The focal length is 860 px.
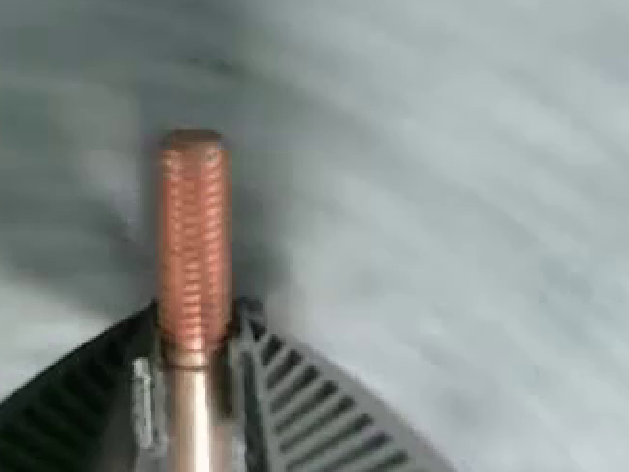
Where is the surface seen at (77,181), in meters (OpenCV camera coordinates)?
(-0.031, -0.007, 0.112)

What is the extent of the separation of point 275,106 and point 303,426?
40 mm

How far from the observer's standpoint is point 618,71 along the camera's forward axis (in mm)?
115

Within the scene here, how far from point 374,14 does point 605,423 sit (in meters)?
0.068

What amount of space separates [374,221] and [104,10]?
45 millimetres

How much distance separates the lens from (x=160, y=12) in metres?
0.106

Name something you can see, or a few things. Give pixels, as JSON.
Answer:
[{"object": "stiff copper-coloured threaded bolt", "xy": [192, 233]}]

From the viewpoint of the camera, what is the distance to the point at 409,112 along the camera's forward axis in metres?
0.114

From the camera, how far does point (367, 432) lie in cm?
10.4

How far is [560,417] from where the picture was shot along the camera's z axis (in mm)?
131

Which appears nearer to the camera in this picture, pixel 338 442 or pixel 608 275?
pixel 338 442

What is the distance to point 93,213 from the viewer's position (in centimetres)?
11.4

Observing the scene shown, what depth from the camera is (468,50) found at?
0.112 m

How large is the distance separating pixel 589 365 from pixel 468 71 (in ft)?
0.150

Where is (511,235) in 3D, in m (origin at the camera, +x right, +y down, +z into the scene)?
(0.026, 0.000, 0.121)

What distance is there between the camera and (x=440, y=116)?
0.375 feet
